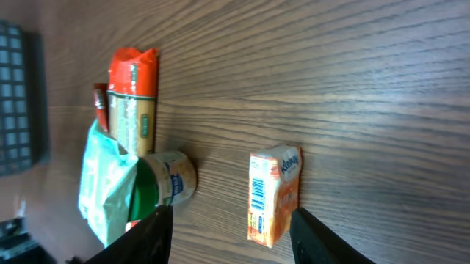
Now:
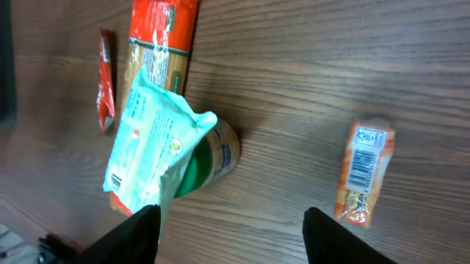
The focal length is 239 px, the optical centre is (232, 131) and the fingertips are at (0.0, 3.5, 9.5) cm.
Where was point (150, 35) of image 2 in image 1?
[121, 88]
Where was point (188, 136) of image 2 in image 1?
[116, 172]
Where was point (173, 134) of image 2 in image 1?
[108, 172]
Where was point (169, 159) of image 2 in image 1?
[107, 192]
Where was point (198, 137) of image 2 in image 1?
[123, 173]
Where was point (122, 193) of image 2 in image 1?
[90, 220]
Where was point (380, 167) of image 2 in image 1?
[269, 192]
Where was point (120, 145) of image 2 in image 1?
[84, 180]
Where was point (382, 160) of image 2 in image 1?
[271, 185]
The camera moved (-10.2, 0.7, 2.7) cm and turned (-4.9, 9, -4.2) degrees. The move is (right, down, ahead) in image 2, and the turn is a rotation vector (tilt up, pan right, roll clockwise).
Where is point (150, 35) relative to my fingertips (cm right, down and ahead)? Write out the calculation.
Match in image 1: (121, 88)
Lens distortion: small
Without the rotation = (121, 88) rotated by (4.9, -9, 4.2) degrees = (73, 51)
Disparity in x = 73 − 150 = -77 px
Pixels from centre = 73 − 232 = -159 px
Depth = (focal length × move right − pixels from centre × move ahead) ÷ disparity = (239 × (-10.2) − (-159) × 2.7) ÷ (-77) = (-2437.8 − (-429.3)) ÷ (-77) = -2008.5 ÷ (-77) = 26.1 cm
Right of the camera = (x − centre x) × depth ÷ focal length = (150 − 232) × 26.1 ÷ 239 = -9.0 cm
Down from the camera = (y − centre y) × depth ÷ focal length = (35 − 131) × 26.1 ÷ 239 = -10.5 cm
From the fingertips = (right, down, depth) − fingertips = (-9.0, -10.5, 26.1) − (0.0, 3.5, 9.5) = (-9.0, -14.0, 16.6) cm
Between the fingers? no
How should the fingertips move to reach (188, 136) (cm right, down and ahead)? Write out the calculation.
Match in image 1: (116, 172)
Lens distortion: small
Without the rotation = (116, 172) rotated by (4.9, -9, 4.2) degrees = (65, 143)
Disparity in x = 65 − 188 = -123 px
Pixels from centre = 65 − 232 = -167 px
Depth = (focal length × move right − pixels from centre × move ahead) ÷ disparity = (239 × (-10.2) − (-167) × 2.7) ÷ (-123) = (-2437.8 − (-450.9)) ÷ (-123) = -1986.9 ÷ (-123) = 16.2 cm
Right of the camera = (x − centre x) × depth ÷ focal length = (188 − 232) × 16.2 ÷ 239 = -3.0 cm
Down from the camera = (y − centre y) × depth ÷ focal length = (136 − 131) × 16.2 ÷ 239 = 0.3 cm
From the fingertips = (right, down, depth) − fingertips = (-3.0, 0.3, 16.2) − (0.0, 3.5, 9.5) = (-3.0, -3.2, 6.7) cm
Between the fingers? no
